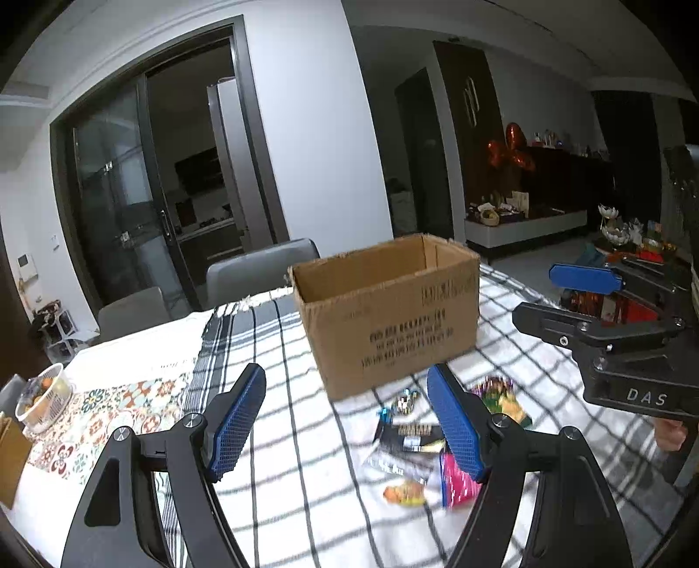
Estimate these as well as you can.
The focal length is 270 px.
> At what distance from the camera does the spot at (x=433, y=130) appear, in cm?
241.0 cm
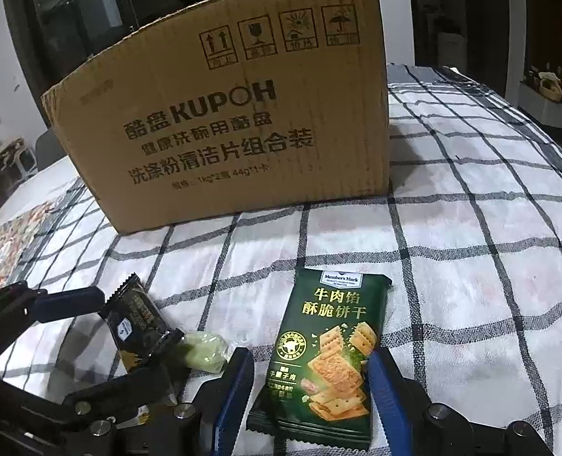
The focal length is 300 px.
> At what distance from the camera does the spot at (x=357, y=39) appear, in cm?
12.9 cm
